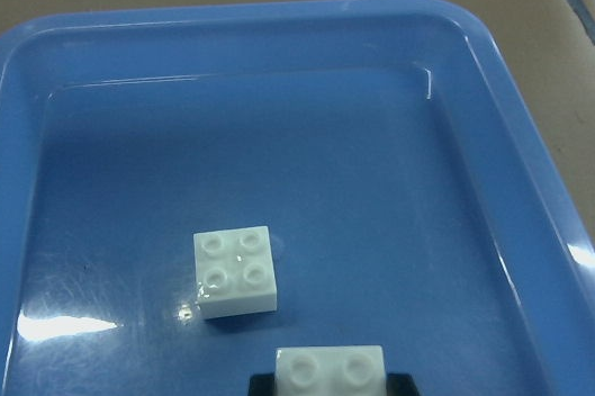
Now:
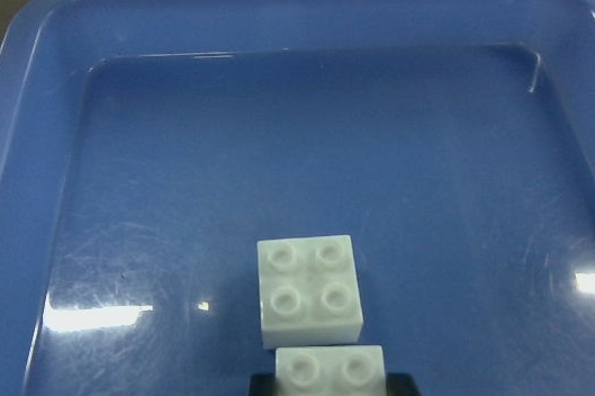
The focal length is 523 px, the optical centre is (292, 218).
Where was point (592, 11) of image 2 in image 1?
[465, 36]
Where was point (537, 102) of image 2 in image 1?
[426, 111]
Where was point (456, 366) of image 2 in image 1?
[352, 324]
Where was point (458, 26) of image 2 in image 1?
[363, 49]
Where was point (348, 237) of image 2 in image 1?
[265, 228]
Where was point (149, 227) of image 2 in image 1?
[106, 226]
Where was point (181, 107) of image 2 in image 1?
[131, 124]
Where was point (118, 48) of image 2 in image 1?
[74, 75]
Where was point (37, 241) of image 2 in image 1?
[12, 241]
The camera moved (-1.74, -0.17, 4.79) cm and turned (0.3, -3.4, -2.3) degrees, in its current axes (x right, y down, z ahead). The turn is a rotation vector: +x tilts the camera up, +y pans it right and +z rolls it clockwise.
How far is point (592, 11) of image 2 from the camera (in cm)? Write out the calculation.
Same point in image 1: (465, 36)
Lens distortion: small
Without the rotation = (465, 36) rotated by (-0.3, 3.4, 2.3) degrees = (507, 43)
Parallax in x = 507 - 592 = -85 px
Pixels from centre = 507 - 292 = 215 px
Depth = (focal length × move right - pixels from centre × move ahead) / parallax = (523 × (-1.74) - 215 × 4.79) / (-85) = (-910.02 - 1029.85) / (-85) = -1939.87 / (-85) = 22.8 cm
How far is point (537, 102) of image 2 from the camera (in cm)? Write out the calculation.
Same point in image 1: (426, 111)
Lens distortion: small
Without the rotation = (426, 111) rotated by (-0.3, 3.4, 2.3) degrees = (464, 118)
Parallax in x = 464 - 537 = -73 px
Pixels from centre = 464 - 292 = 172 px
Depth = (focal length × move right - pixels from centre × move ahead) / parallax = (523 × (-1.74) - 172 × 4.79) / (-73) = (-910.02 - 823.88) / (-73) = -1733.9 / (-73) = 23.8 cm
